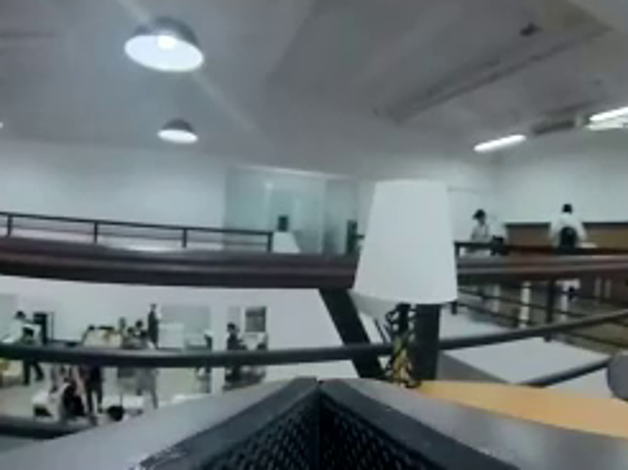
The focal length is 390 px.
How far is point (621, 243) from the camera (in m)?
4.843
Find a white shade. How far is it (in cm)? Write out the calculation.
Position in the image: (409, 259)
Endpoints: (405, 180), (405, 302)
Span in pixels = 302 - 180 = 122 px
True span ≈ 17.2 cm
Distance = focal length · true span / span in pixels = 390 · 17.2 / 122 = 55.0 cm
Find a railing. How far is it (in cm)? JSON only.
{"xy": [325, 274], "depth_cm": 85.7}
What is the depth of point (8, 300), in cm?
436.6
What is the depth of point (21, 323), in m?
4.390
